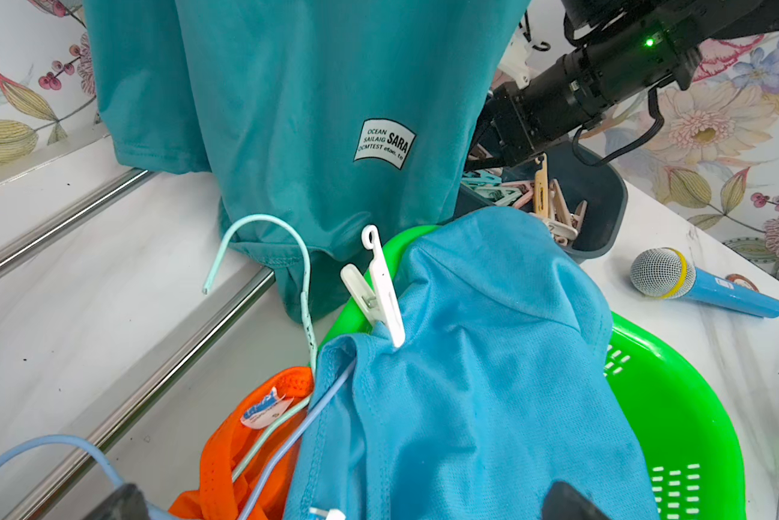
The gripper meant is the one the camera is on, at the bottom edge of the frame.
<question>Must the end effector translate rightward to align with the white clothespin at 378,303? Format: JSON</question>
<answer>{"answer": true}</answer>
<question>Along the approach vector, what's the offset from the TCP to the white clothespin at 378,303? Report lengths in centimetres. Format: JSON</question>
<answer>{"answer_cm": 15}</answer>
